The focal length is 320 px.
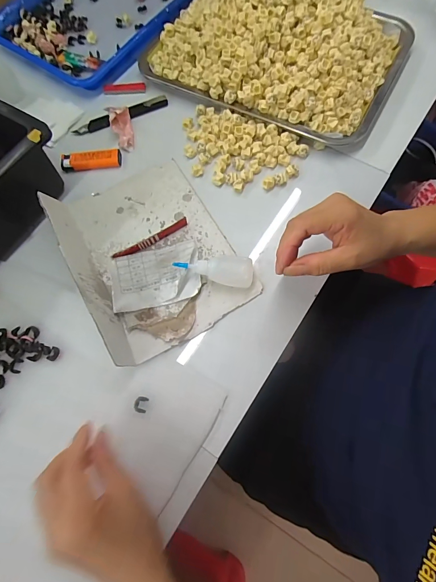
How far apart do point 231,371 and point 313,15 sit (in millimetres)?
475

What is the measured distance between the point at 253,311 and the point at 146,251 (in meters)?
0.149

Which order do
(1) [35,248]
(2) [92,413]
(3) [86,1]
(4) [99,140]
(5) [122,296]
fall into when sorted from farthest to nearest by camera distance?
(3) [86,1] → (4) [99,140] → (1) [35,248] → (5) [122,296] → (2) [92,413]

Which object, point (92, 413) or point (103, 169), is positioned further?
point (103, 169)

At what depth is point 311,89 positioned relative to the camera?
406mm

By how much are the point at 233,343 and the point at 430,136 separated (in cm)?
70.2

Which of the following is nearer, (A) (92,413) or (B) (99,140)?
(A) (92,413)

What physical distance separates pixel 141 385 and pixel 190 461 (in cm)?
9.0

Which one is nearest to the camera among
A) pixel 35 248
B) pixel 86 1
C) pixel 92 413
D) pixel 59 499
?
pixel 59 499

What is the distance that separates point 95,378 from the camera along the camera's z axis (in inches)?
13.65

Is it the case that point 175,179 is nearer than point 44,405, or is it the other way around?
point 44,405

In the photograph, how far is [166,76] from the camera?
481 mm

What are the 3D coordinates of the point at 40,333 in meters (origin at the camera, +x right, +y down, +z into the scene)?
(-0.203, 0.048, 0.363)

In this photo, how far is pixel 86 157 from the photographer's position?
0.439 m

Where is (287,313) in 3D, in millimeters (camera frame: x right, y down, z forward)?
(79, 25, 359)

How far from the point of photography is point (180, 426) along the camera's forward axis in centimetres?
32.6

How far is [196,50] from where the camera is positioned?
44.7cm

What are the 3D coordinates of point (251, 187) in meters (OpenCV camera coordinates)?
(0.044, -0.135, 0.417)

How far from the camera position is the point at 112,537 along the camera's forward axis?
229 mm

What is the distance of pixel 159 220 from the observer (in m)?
0.410

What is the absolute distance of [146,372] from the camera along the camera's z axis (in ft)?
1.124

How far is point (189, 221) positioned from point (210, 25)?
28.6 centimetres

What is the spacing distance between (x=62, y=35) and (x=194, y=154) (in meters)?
0.323
